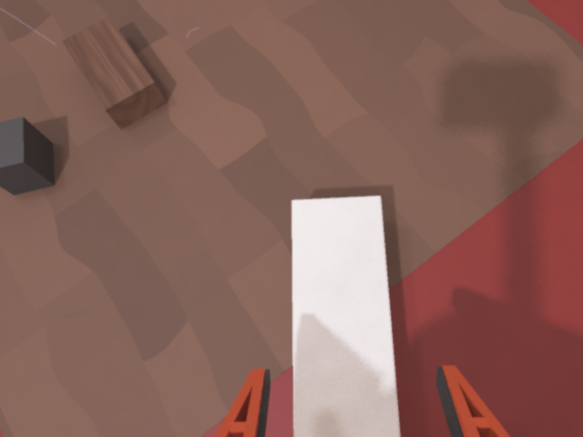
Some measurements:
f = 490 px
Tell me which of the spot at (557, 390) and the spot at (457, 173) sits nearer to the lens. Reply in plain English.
The closer one is the spot at (557, 390).
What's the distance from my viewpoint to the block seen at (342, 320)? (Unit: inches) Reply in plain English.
It's about 7.6 in away.
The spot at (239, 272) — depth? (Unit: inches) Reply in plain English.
Around 9.3 in.
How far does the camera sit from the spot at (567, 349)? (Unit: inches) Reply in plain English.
8.1 in from the camera.
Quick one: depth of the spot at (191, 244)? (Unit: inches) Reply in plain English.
I'd estimate 9.6 in.
